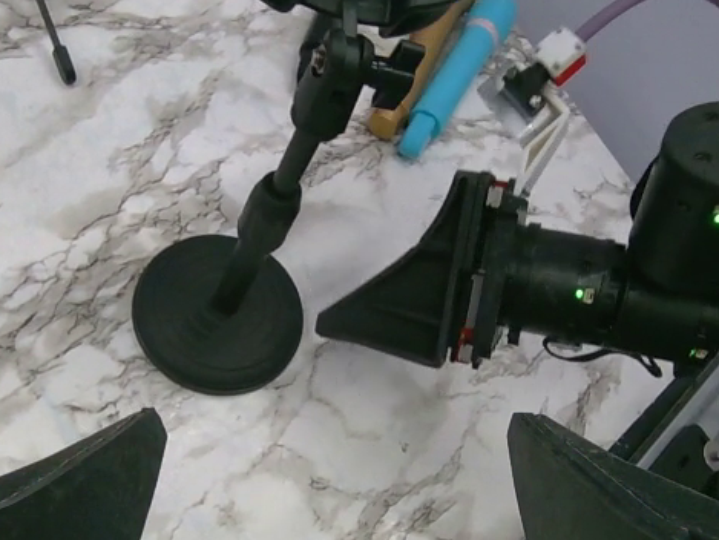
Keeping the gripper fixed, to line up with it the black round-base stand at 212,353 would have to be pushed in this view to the right.
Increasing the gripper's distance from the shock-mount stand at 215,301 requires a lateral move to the right.
